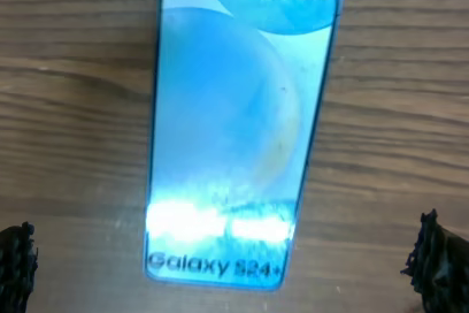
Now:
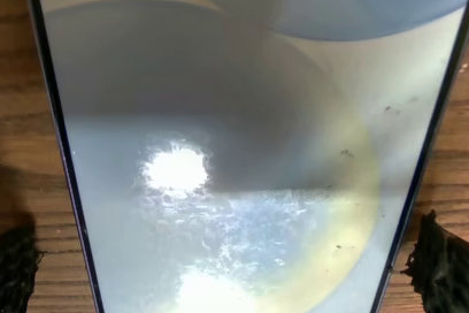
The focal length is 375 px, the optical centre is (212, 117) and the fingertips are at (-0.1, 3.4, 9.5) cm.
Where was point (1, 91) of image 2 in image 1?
[130, 45]
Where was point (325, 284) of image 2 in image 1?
[276, 167]
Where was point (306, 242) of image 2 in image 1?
[265, 141]
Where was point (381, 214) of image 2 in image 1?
[301, 127]
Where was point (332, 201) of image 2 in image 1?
[278, 117]
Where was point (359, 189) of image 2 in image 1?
[290, 111]
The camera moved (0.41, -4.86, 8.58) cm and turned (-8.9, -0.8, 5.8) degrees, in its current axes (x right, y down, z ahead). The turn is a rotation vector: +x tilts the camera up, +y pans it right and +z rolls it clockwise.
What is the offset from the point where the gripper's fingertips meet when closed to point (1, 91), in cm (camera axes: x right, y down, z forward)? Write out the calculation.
In image 1: (130, 45)
Lens distortion: small
With the camera's turn undone = (130, 45) rotated by (8.9, 0.8, -5.8) degrees = (122, -8)
Disparity in x = 122 - 1 = 121 px
Pixels from centre = 122 - 212 = -90 px
Depth = (focal length × move right - pixels from centre × move ahead) / disparity = (375 × 0.41 - (-90) × 8.58) / 121 = (153.75 - (-772.2)) / 121 = 925.95 / 121 = 7.7 cm
Right of the camera = (x - centre x) × depth / focal length = (1 - 212) × 7.7 / 375 = -4.3 cm
Down from the camera = (y - centre y) × depth / focal length = (91 - 117) × 7.7 / 375 = -0.5 cm
Offset = (right, down, depth) - fingertips = (-4.3, -0.5, 7.7) - (-0.1, 3.4, 9.5) = (-4.2, -3.9, -1.8) cm
Would the fingertips close on that exact spot? no
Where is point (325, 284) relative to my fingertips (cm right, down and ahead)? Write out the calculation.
In image 1: (276, 167)
Lens distortion: small
With the camera's turn undone = (276, 167) rotated by (8.9, 0.8, -5.8) degrees = (283, 102)
Disparity in y = 102 - 284 = -182 px
Pixels from centre = 102 - 117 = -15 px
Depth = (focal length × move down - pixels from centre × move ahead) / disparity = (375 × (-4.86) - (-15) × 8.58) / (-182) = (-1822.5 - (-128.7)) / (-182) = -1693.8 / (-182) = 9.3 cm
Right of the camera = (x - centre x) × depth / focal length = (325 - 212) × 9.3 / 375 = 2.8 cm
Down from the camera = (y - centre y) × depth / focal length = (284 - 117) × 9.3 / 375 = 4.1 cm
Offset = (right, down, depth) - fingertips = (2.8, 4.1, 9.3) - (-0.1, 3.4, 9.5) = (2.9, 0.7, -0.2) cm
Would the fingertips close on that exact spot? maybe
